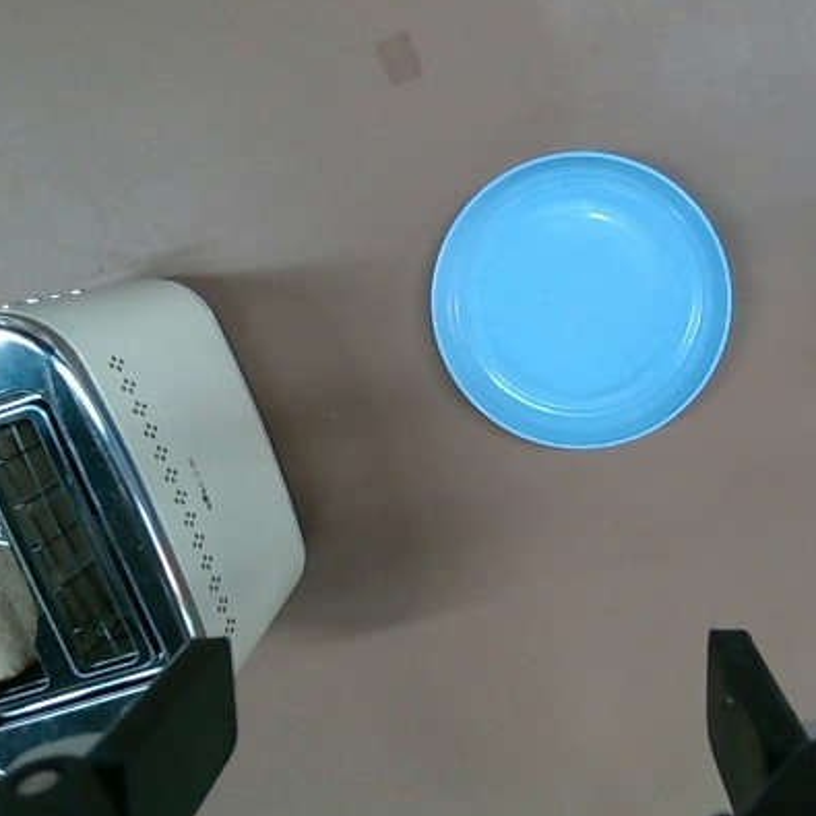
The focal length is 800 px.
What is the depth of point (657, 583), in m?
0.591
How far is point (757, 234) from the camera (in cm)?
54.2
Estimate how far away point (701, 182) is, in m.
0.537
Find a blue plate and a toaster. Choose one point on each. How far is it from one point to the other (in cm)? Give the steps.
Blue plate: pixel (583, 286), depth ~ 54.4 cm
Toaster: pixel (91, 416), depth ~ 39.1 cm
Gap across the image ~ 26.3 cm
Depth gap = 54.4 - 39.1 = 15.3 cm
Distance = sqrt(gap across the image**2 + depth gap**2) = sqrt(26.3**2 + 15.3**2) = 30.4 cm
